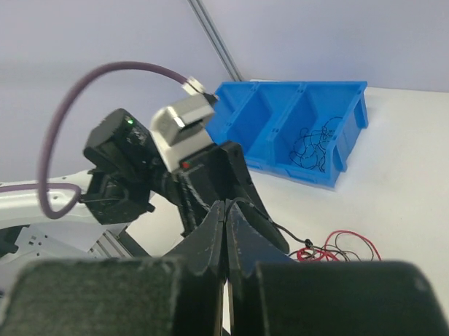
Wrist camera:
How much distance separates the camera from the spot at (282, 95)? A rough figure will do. Approx. 80 cm
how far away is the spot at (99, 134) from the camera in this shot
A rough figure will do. Approx. 31 cm
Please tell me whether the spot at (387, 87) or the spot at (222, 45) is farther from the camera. The spot at (222, 45)
